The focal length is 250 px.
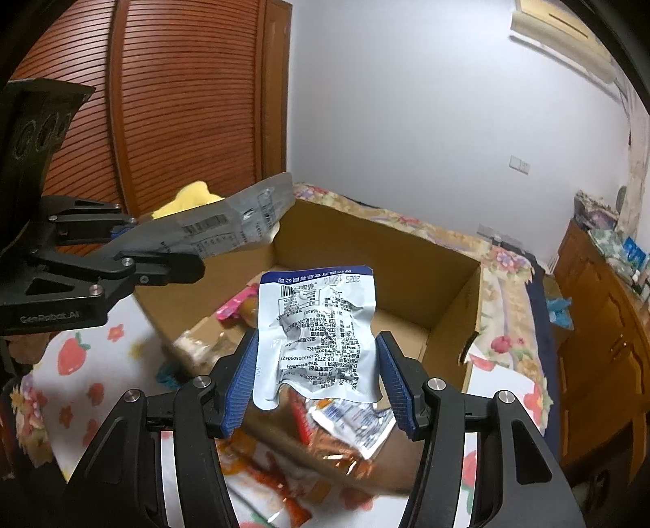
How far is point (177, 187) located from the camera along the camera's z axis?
796 millimetres

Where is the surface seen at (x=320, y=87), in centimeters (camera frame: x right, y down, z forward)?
(1.8, -141.1, 157.8)

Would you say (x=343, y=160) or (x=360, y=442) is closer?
(x=360, y=442)

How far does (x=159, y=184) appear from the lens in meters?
0.72

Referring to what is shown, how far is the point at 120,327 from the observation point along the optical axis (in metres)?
0.27

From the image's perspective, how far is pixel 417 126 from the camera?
144.0 cm

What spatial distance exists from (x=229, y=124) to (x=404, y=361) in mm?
1104

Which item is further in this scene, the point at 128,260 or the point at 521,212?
the point at 521,212

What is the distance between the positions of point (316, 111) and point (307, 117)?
0.10 metres

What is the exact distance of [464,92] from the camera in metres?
1.13

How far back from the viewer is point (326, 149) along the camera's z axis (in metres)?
1.87

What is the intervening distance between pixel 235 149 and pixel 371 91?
115.1 centimetres

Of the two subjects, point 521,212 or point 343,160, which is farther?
point 343,160

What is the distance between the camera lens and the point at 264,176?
47.49 inches

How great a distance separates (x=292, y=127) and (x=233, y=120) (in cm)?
116.0

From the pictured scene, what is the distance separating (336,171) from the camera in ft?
6.38

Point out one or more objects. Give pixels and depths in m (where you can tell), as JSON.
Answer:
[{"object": "pink snack pack", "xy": [236, 305]}, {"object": "slatted door", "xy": [183, 106], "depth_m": 0.656}, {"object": "strawberry-print tablecloth", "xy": [73, 358]}]

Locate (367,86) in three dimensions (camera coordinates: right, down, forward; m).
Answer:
(0.353, -1.317, 1.426)
